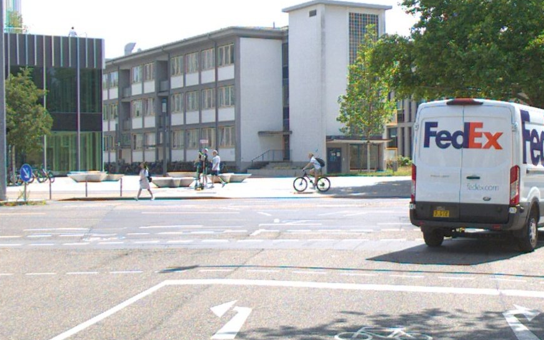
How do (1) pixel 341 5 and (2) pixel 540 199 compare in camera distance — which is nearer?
(2) pixel 540 199

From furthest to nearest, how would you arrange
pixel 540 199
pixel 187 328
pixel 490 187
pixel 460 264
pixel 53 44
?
pixel 53 44, pixel 540 199, pixel 490 187, pixel 460 264, pixel 187 328

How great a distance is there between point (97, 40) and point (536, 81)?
43.9 metres

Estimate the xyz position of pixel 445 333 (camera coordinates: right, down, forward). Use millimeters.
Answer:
(1583, 1425, 9091)

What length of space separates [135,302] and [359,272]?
12.9 ft

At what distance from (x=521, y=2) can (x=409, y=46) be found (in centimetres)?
678

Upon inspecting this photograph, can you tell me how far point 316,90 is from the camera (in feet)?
258

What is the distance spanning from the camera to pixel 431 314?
10.3 meters

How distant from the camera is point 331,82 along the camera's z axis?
78.6 meters

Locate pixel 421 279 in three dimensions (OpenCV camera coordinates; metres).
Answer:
(1.98, 1.40, 13.26)

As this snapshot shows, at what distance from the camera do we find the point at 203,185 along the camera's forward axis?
49.1 metres

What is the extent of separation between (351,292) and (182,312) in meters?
2.46

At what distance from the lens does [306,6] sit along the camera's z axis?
7920 cm

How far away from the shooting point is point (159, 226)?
24491mm

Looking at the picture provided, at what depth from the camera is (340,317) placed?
33.1ft

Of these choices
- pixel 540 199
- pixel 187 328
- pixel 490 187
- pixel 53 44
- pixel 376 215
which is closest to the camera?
pixel 187 328

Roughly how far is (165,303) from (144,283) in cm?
229

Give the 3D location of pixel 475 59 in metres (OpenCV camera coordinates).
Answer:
(9.17, -4.75, 44.61)

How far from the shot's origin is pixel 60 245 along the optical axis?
20231 mm

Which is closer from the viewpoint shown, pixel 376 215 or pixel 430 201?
pixel 430 201

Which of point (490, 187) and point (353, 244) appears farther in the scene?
point (353, 244)

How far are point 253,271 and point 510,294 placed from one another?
3.98m

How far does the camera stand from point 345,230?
72.6ft
